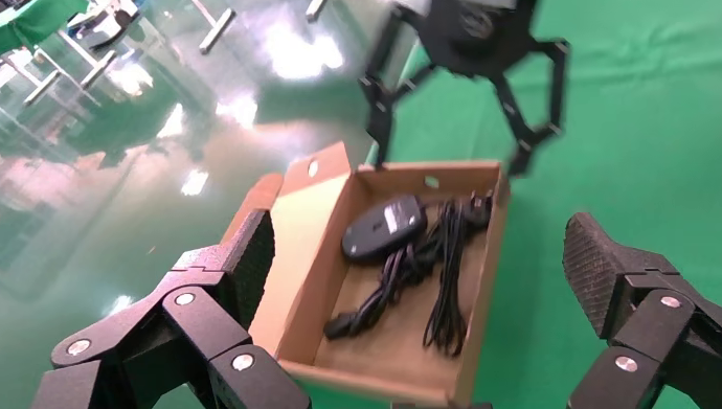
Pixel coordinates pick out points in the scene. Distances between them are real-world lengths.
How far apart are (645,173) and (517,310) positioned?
0.191 m

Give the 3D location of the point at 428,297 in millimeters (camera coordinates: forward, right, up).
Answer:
(461, 69, -95)

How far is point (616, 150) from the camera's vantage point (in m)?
0.464

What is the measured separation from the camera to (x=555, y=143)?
506mm

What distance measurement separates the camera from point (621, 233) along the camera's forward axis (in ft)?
1.336

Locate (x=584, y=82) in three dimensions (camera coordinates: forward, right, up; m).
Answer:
(0.542, 0.276, 0.151)

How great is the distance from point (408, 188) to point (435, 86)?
20.3cm

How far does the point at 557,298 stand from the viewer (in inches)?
15.69

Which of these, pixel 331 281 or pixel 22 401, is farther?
pixel 22 401

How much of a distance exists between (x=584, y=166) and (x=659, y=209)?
0.089 meters

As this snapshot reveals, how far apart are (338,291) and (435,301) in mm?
120

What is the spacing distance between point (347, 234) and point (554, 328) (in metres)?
0.241

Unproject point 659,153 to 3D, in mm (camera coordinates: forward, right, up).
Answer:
(438, 302, 52)

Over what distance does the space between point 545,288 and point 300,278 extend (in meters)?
0.271

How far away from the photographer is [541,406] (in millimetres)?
355

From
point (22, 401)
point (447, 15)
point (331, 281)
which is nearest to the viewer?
point (447, 15)

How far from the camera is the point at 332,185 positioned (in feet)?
1.932

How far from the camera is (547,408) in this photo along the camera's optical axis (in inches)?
13.87

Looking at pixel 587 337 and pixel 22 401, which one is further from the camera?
pixel 22 401

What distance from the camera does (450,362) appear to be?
0.411 metres

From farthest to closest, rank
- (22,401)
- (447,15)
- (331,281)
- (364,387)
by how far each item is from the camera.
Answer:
(22,401)
(331,281)
(364,387)
(447,15)

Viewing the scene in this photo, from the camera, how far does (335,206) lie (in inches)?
20.92

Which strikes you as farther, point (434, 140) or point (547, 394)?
point (434, 140)
